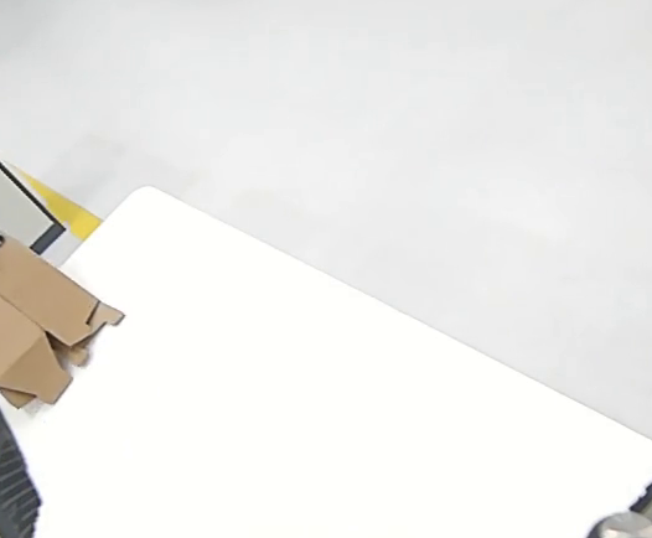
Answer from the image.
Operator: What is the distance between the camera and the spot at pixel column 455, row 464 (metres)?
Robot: 0.410 metres.
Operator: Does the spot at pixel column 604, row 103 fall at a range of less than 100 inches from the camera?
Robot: Yes.
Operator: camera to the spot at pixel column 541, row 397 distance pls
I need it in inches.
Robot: 16.4 inches.
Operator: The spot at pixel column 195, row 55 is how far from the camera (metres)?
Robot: 2.560 metres.
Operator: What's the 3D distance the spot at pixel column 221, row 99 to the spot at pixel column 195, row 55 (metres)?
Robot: 0.448 metres.
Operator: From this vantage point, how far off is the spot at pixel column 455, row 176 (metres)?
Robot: 1.523 metres.
